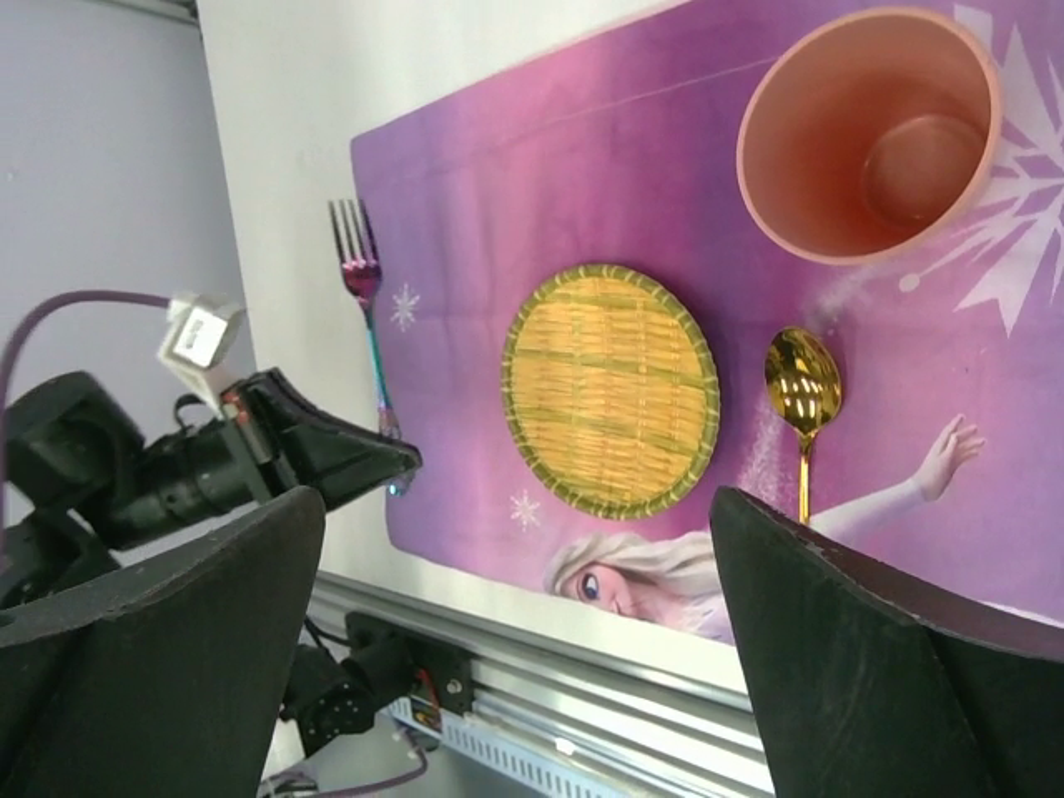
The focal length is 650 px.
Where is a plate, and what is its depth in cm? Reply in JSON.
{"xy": [610, 386], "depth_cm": 46.1}
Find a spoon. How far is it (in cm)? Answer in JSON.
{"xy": [803, 389], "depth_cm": 36.0}
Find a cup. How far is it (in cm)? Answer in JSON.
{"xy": [865, 132], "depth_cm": 32.0}
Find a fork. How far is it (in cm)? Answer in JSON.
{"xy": [363, 301], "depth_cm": 63.1}
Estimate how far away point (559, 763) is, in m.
0.57
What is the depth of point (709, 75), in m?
0.38
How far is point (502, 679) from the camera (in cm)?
60.2
